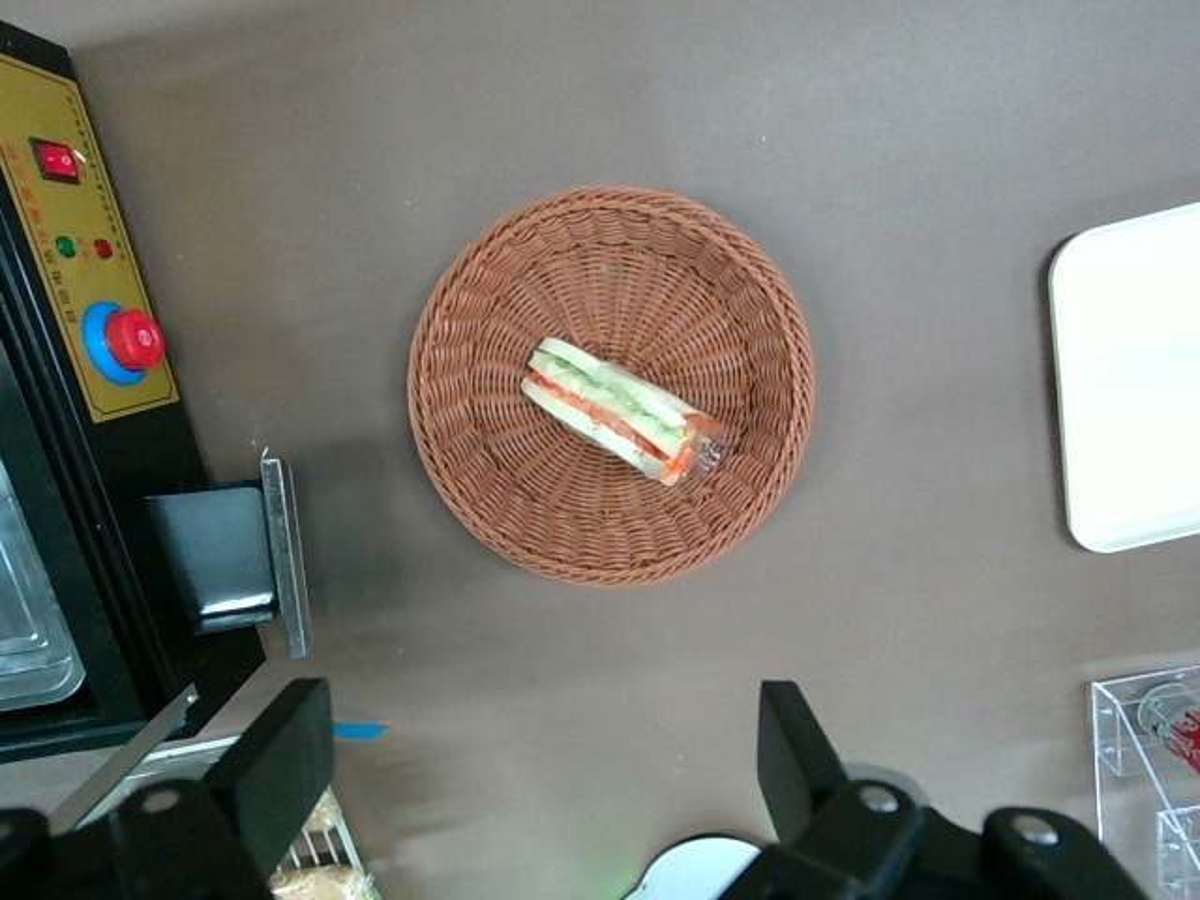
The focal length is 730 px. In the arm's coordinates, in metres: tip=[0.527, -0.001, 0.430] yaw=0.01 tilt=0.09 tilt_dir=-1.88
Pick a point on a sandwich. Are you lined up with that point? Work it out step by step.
Sandwich: pixel (619, 409)
Spot straight below the gripper: (597, 413)
Gap right in the image ~ 0.015 m
Gap up in the image ~ 0.004 m
Image right, in the arm's axes = (cos(yaw), sin(yaw)) = (cos(0.01), sin(0.01)) = (1.000, 0.010)
Image up, in the arm's axes = (-sin(yaw), cos(yaw)) = (-0.010, 1.000)
Move = gap right * image right + gap up * image up = 0.015 * (1.000, 0.010) + 0.004 * (-0.010, 1.000) = (0.015, 0.004) m
New position = tip + move = (0.527, -0.001) + (0.015, 0.004) = (0.542, 0.003) m
Distance to move = sqrt(0.015**2 + 0.004**2) = 0.016 m
Lined up (within 0.02 m)? 0.016 < 0.02, so yes
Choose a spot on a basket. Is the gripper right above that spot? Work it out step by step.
Basket: pixel (494, 505)
Spot straight below the gripper: (597, 413)
Gap right in the image ~ -0.084 m
Gap up in the image ~ -0.082 m
Image right, in the arm's axes = (cos(yaw), sin(yaw)) = (cos(0.01), sin(0.01)) = (1.000, 0.010)
Image up, in the arm's axes = (-sin(yaw), cos(yaw)) = (-0.010, 1.000)
Move = gap right * image right + gap up * image up = -0.084 * (1.000, 0.010) + (-0.082) * (-0.010, 1.000) = (-0.083, -0.083) m
New position = tip + move = (0.527, -0.001) + (-0.083, -0.083) = (0.444, -0.084) m
Distance to move = sqrt((-0.083)**2 + (-0.083)**2) = 0.117 m
Lined up (within 0.02 m)? 0.117 >= 0.02, so no
